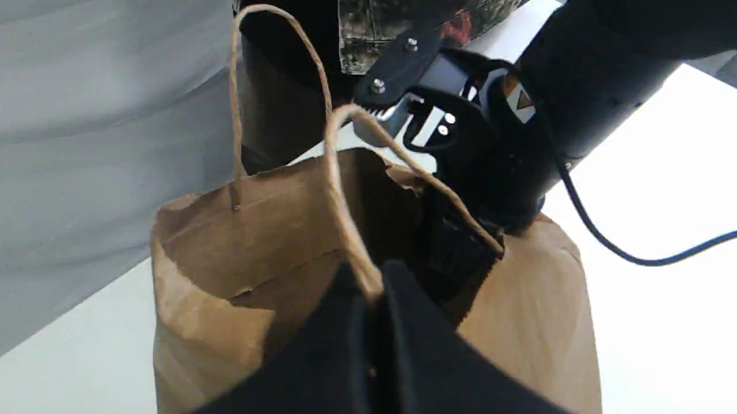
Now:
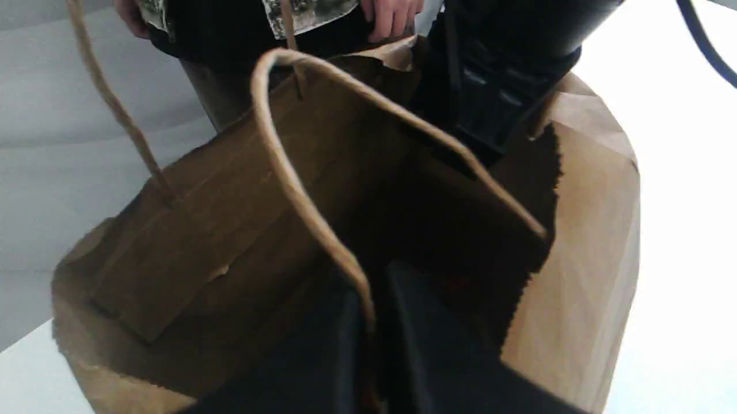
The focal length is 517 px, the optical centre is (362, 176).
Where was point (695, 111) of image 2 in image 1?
[642, 163]
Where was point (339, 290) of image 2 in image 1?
on the gripper
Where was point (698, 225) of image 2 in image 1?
[640, 279]
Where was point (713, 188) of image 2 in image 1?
[655, 242]
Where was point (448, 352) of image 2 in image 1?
on the gripper
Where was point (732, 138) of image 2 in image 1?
[674, 192]
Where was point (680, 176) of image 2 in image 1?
[626, 228]
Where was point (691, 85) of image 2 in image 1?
[639, 136]
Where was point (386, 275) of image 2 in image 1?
on the gripper
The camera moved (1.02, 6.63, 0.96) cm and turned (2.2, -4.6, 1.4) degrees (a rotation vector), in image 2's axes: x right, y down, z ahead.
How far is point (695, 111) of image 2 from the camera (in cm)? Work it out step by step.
Same point in image 1: (642, 163)
Lens distortion: small
Corrected for the turn = (642, 163) rotated by (-2.2, 4.6, -1.4) degrees = (698, 175)
Parallax in y = 175 - 111 = 64 px
Pixels from centre = 175 - 176 = -1 px
Depth = (focal length * move down - pixels from centre * move ahead) / parallax = (517 * 6.63 - (-1) * 0.96) / 64 = (3427.71 - (-0.96)) / 64 = 3428.67 / 64 = 53.6 cm
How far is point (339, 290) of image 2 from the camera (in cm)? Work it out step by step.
Same point in image 1: it moves with the camera, so can't triangulate
Depth by eye ≈ 10.2 cm
